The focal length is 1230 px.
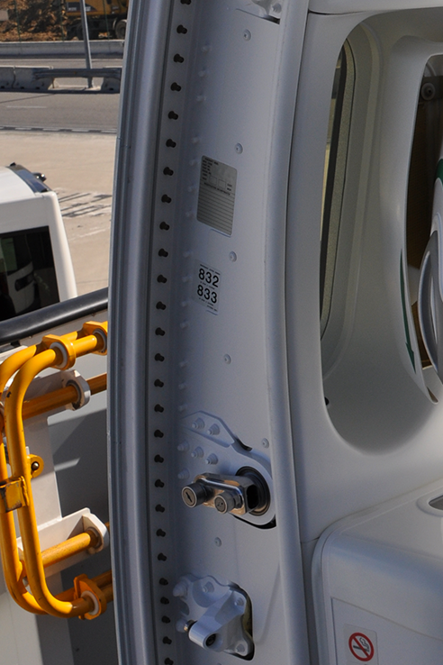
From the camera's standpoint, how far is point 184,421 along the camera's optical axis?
94.4 inches

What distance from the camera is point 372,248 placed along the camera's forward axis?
245 cm

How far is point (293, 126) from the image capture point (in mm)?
2035

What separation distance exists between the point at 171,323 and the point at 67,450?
4.41 feet

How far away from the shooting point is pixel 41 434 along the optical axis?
335 centimetres

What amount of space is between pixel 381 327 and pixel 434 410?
205mm

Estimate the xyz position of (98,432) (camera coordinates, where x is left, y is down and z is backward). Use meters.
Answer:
(0.37, 0.30, -3.66)

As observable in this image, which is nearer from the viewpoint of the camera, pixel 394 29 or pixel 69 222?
pixel 394 29

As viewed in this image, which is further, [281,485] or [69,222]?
[69,222]

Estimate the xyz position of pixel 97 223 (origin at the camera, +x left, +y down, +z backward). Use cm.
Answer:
(143, -127, -1417)

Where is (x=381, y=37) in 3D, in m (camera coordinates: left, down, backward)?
(-0.30, -0.55, -2.27)

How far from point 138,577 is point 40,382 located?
3.09 ft

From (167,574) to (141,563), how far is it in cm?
6

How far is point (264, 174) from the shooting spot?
2112mm

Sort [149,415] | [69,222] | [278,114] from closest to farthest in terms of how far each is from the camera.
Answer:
[278,114], [149,415], [69,222]

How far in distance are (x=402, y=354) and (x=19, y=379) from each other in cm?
97

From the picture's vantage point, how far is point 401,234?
2408 mm

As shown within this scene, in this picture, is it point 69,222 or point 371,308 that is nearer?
point 371,308

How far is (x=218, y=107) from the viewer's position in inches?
85.4

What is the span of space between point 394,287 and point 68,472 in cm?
146

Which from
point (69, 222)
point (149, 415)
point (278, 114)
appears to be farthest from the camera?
point (69, 222)

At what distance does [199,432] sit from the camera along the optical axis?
7.76 feet

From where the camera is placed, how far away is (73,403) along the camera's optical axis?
325 cm
